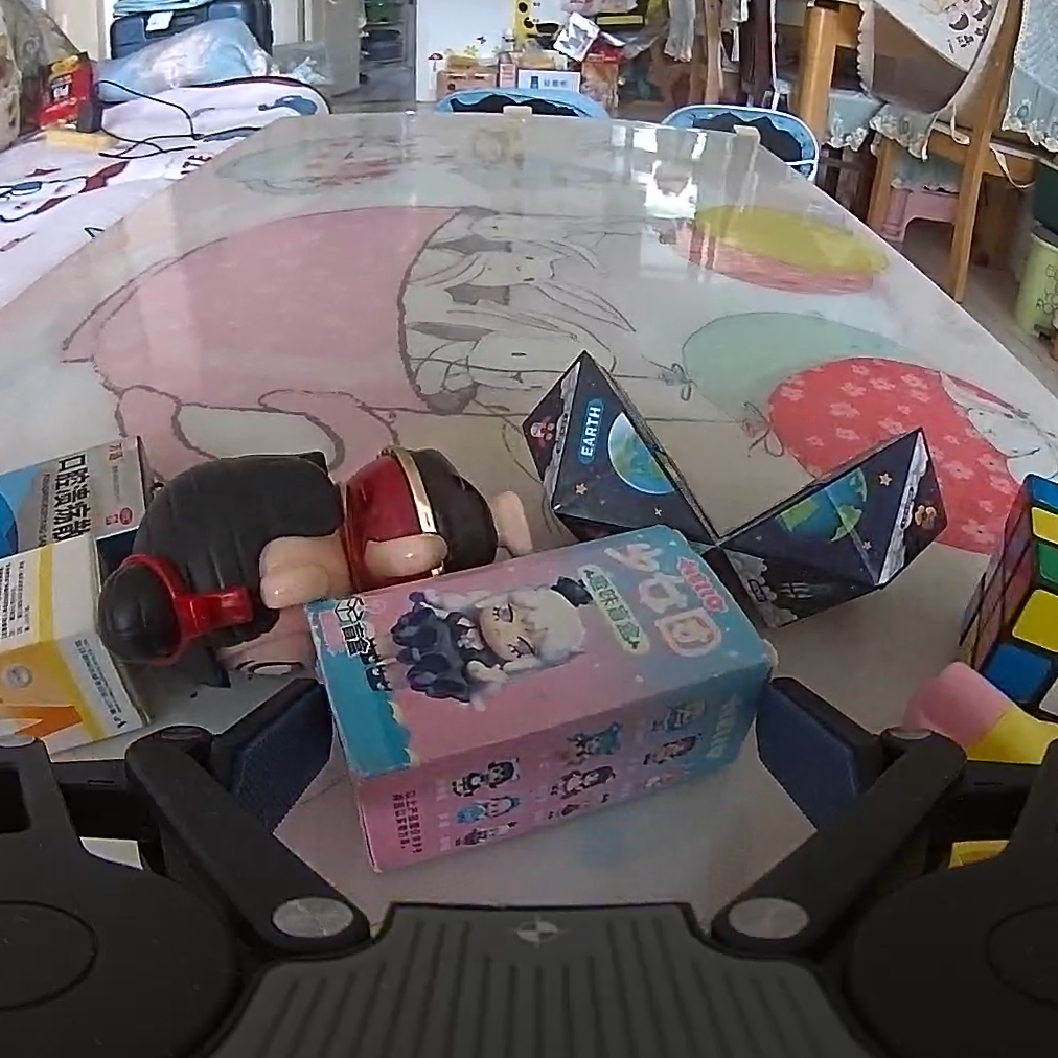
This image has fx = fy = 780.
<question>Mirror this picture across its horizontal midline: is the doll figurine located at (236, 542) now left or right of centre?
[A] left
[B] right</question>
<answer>A</answer>
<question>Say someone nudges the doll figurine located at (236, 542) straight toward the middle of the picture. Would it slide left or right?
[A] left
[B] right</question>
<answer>B</answer>
